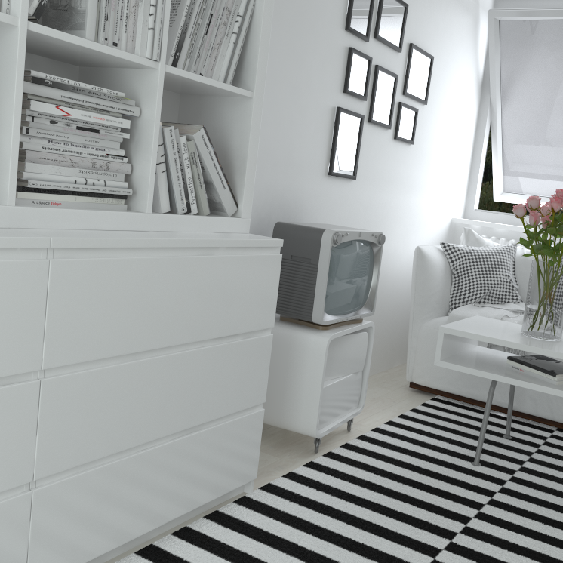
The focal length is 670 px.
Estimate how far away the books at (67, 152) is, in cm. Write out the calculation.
Edge pixels: (19, 144), (127, 159)
Actual span ≈ 26.7 cm
Span in the image = √((127 - 19)² + (159 - 144)²) = 109 px
Depth = focal length · actual span / span in the image = 670 · 26.7 / 109 = 164.1 cm
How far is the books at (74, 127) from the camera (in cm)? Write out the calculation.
Edge pixels: (21, 120), (129, 137)
Actual span ≈ 26.5 cm
Span in the image = √((129 - 21)² + (137 - 120)²) = 109 px
Depth = focal length · actual span / span in the image = 670 · 26.5 / 109 = 162.9 cm
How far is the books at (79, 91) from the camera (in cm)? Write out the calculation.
Edge pixels: (23, 77), (134, 103)
Actual span ≈ 27.4 cm
Span in the image = √((134 - 23)² + (103 - 77)²) = 114 px
Depth = focal length · actual span / span in the image = 670 · 27.4 / 114 = 161.0 cm
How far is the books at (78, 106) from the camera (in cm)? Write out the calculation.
Edge pixels: (23, 96), (122, 116)
Actual span ≈ 24.3 cm
Span in the image = √((122 - 23)² + (116 - 96)²) = 101 px
Depth = focal length · actual span / span in the image = 670 · 24.3 / 101 = 161.2 cm
